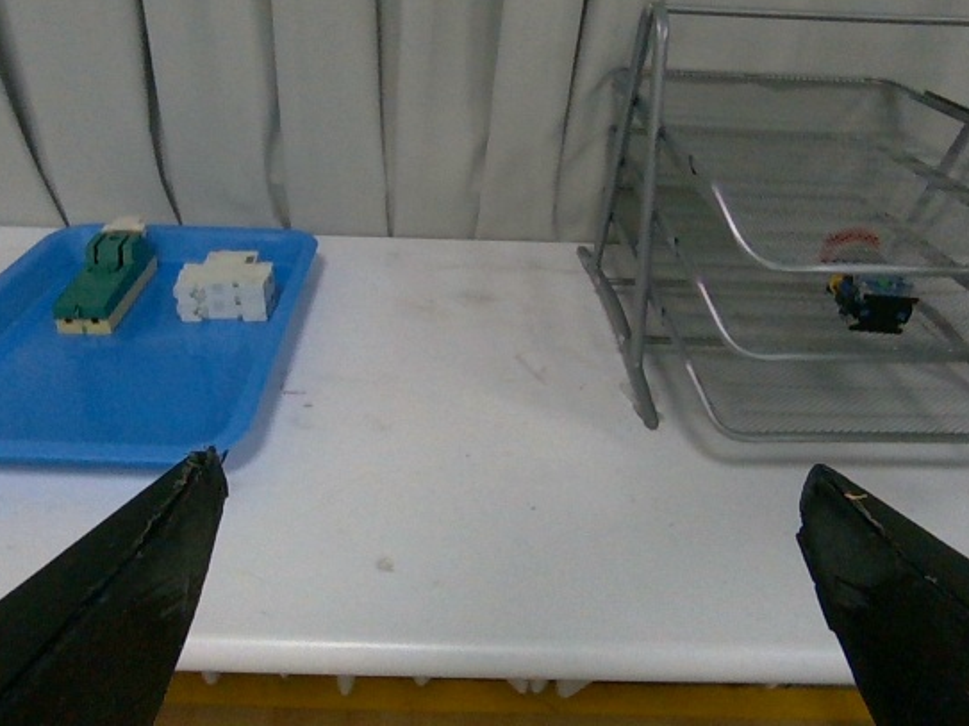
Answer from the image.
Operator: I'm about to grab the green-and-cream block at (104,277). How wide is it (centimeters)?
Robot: Just about 5.4 centimeters.
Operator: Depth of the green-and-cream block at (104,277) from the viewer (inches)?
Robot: The depth is 24.7 inches.
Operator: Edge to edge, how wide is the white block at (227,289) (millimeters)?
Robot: I'd put it at 83 millimeters.
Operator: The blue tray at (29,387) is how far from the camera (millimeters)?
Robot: It's 546 millimeters away.
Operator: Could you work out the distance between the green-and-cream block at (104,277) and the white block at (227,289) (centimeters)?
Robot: Somewhere around 11.5 centimeters.
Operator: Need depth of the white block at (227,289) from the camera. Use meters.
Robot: The depth is 0.615 meters.
